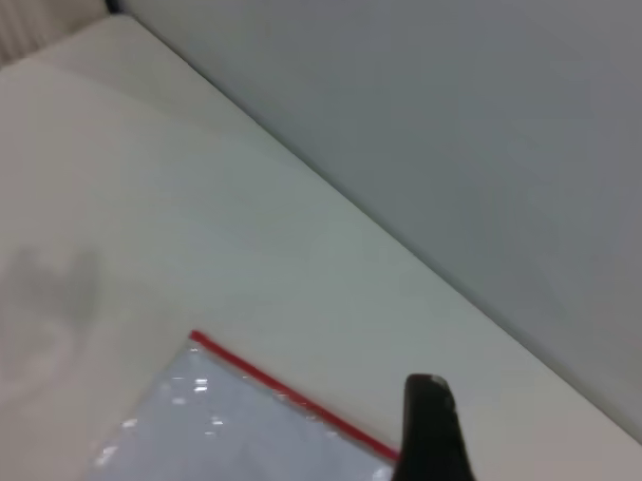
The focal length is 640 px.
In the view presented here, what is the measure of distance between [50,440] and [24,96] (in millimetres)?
496

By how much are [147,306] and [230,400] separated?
0.482ft

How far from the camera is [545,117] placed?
0.496 metres

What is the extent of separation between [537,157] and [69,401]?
0.505 m

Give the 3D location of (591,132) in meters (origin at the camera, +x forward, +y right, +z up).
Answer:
(0.472, 0.196, 0.079)

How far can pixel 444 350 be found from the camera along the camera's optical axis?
695 mm

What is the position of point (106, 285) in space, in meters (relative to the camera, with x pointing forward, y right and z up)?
(0.729, -0.243, -0.051)

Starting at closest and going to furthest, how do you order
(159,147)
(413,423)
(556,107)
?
(413,423) → (556,107) → (159,147)

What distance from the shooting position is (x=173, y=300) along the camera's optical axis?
0.720m

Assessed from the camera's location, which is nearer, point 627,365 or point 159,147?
point 627,365

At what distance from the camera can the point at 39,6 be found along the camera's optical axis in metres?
0.956

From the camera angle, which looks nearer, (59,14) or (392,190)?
(392,190)

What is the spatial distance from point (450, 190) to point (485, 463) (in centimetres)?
27.0

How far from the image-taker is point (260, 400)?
659 millimetres

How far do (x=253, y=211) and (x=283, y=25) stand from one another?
223 mm

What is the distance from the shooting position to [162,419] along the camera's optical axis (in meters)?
0.647

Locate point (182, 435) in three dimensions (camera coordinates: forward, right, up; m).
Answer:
(0.638, -0.137, -0.193)

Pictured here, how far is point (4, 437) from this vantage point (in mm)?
630

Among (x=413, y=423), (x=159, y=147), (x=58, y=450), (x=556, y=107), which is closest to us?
(x=413, y=423)

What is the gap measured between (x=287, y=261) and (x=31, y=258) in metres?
0.296

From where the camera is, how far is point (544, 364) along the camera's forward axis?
0.697 metres

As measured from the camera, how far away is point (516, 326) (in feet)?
2.312

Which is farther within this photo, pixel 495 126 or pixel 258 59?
pixel 258 59
